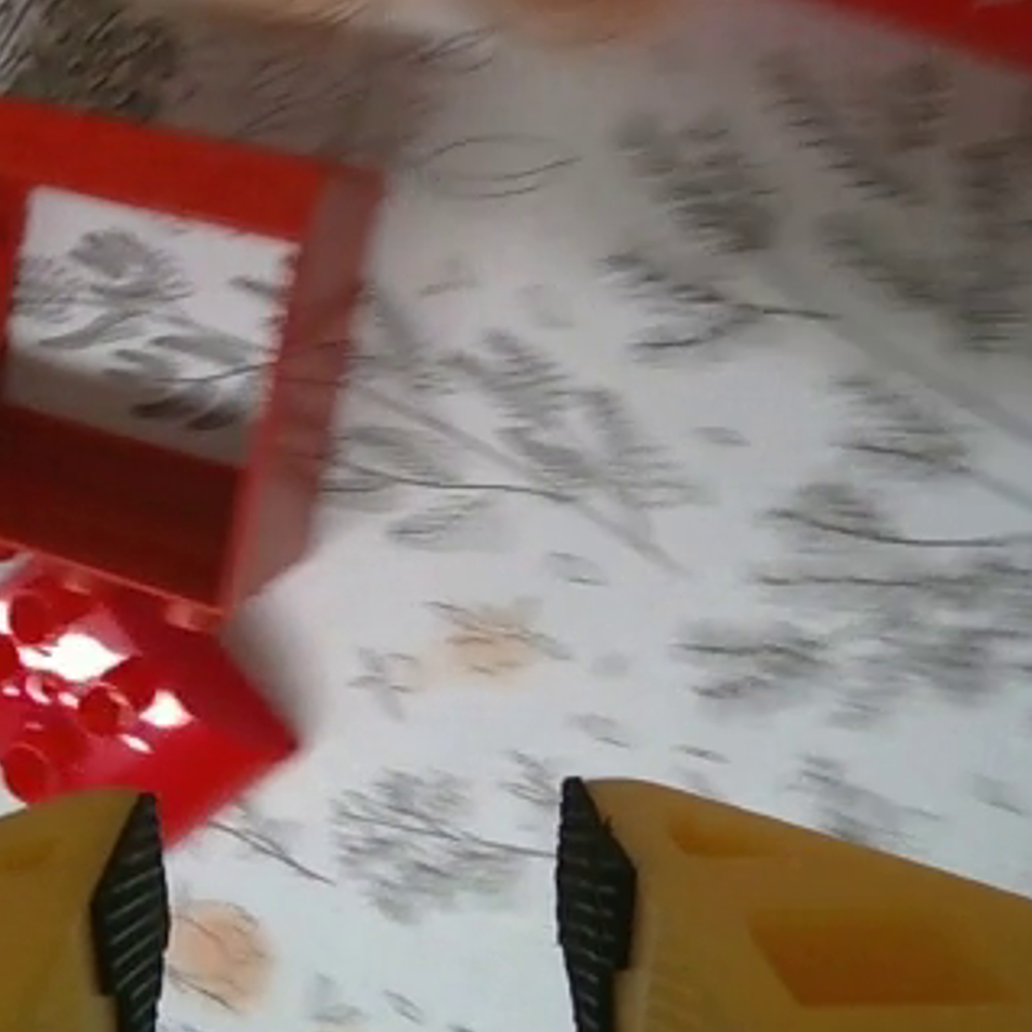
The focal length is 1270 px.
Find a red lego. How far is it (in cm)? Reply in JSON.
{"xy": [66, 671], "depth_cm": 18.1}
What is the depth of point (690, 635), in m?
0.173
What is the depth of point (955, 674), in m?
0.164
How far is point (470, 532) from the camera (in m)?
0.181
